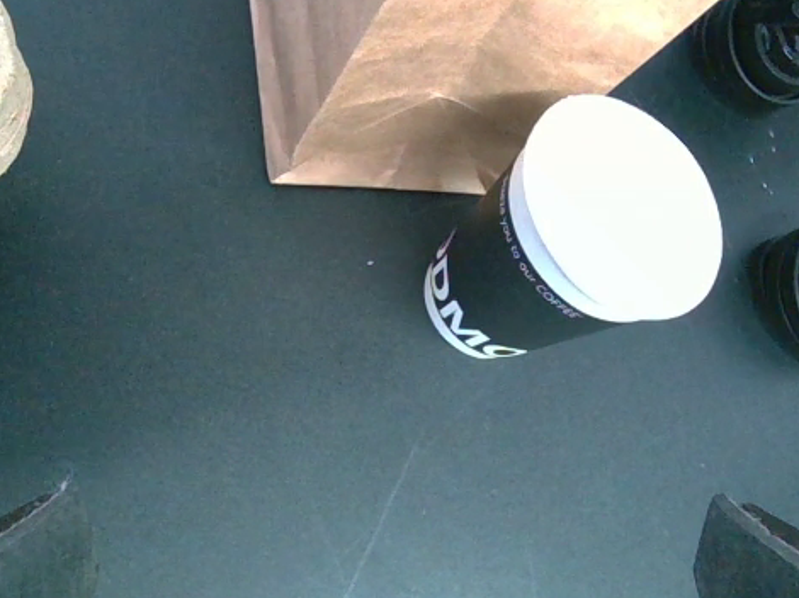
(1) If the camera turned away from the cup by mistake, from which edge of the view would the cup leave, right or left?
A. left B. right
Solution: B
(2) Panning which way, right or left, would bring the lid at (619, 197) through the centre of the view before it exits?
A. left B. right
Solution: B
